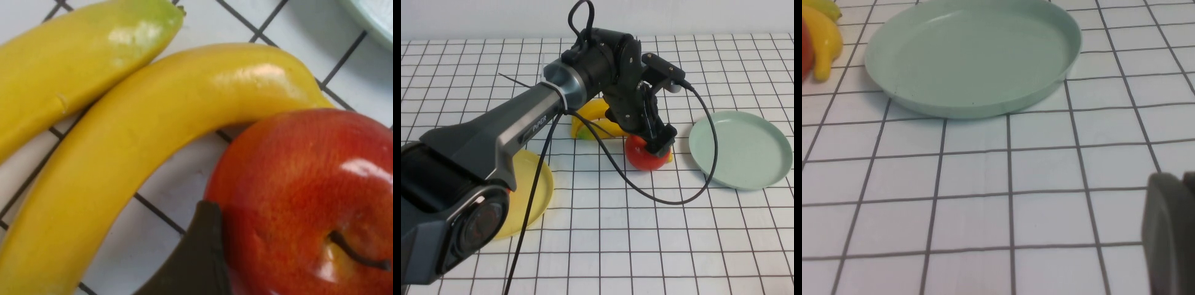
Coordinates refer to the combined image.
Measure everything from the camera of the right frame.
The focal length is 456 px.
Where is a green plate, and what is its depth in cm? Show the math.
Position in the image: (970, 53)
Edge pixels: (864, 55), (1078, 55)
Apparent span = 1078 - 864 = 214 px
Physical span ≈ 18.2 cm
Depth = focal length · physical span / apparent span = 456 · 18.2 / 214 = 38.8 cm
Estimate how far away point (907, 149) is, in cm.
32.6
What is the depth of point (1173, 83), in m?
0.372
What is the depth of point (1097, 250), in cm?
25.7
